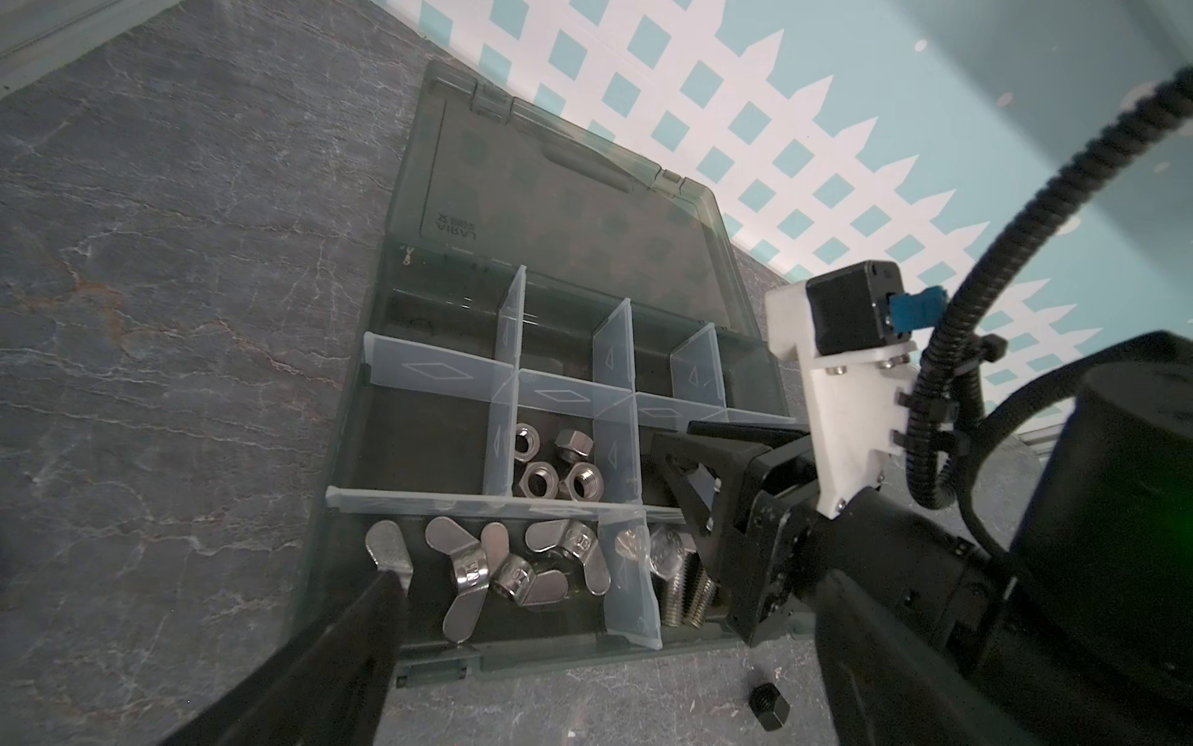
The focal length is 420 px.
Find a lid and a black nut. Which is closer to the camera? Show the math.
Lid: at (519, 190), depth ≈ 34.1 cm
Black nut: at (768, 703), depth ≈ 26.1 cm
Compare the depths: 26.1 < 34.1
Closer: black nut
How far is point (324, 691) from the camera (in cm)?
7.7
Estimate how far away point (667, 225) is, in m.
0.42
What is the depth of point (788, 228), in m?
0.49
